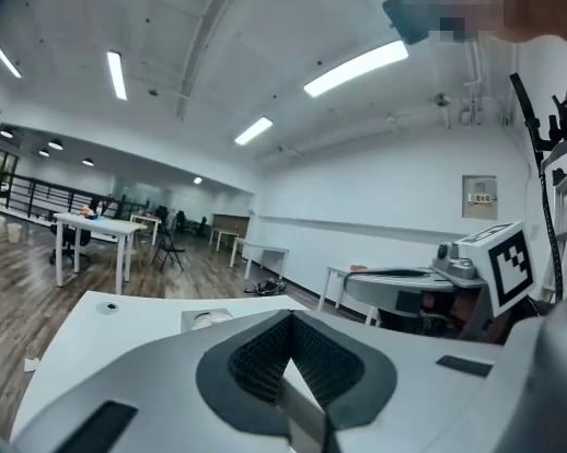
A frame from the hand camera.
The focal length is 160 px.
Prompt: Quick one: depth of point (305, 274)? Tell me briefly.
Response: 3.3 metres or so.

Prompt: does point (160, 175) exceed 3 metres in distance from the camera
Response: yes

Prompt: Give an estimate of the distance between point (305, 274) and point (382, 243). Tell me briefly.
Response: 1.6 metres or so.

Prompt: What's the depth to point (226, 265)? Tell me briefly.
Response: Close to 3.9 metres.

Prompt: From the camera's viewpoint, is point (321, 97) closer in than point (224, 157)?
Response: yes

